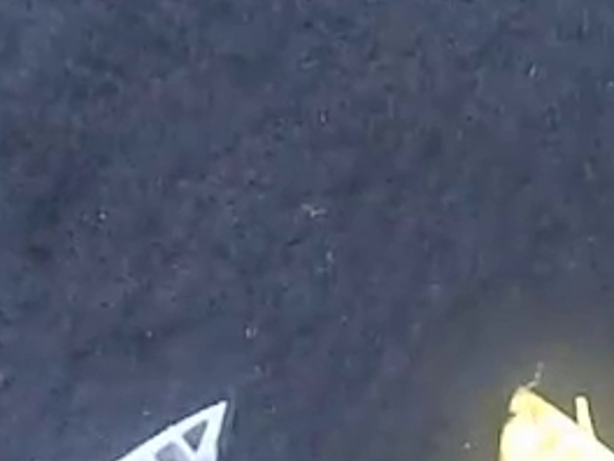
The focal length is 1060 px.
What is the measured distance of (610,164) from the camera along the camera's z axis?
0.208 metres

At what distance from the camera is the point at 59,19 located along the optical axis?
7.98 inches

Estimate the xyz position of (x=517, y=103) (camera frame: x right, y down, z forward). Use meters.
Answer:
(0.042, -0.025, 0.211)

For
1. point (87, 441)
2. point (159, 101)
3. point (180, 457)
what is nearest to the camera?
point (180, 457)

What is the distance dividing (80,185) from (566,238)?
0.293 feet

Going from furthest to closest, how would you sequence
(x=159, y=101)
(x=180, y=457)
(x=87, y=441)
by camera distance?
(x=159, y=101), (x=87, y=441), (x=180, y=457)

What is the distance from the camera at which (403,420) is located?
0.176 meters

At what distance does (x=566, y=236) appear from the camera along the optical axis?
0.198 m

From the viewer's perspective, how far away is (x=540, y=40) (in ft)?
0.722

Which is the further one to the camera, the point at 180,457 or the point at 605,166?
the point at 605,166

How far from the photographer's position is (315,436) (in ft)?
0.563

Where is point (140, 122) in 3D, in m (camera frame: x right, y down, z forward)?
(-0.030, -0.019, 0.195)

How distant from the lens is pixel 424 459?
0.173m

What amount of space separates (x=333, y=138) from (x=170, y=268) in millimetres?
41

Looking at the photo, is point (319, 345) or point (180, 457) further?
point (319, 345)

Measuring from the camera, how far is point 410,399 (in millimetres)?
178

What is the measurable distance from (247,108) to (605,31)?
0.080 m

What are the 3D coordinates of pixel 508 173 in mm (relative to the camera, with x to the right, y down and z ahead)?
(39, -11, 203)

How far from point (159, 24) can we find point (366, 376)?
79 mm

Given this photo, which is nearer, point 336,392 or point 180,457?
point 180,457

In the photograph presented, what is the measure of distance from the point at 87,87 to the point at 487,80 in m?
0.078

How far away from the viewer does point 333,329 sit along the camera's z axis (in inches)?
7.14
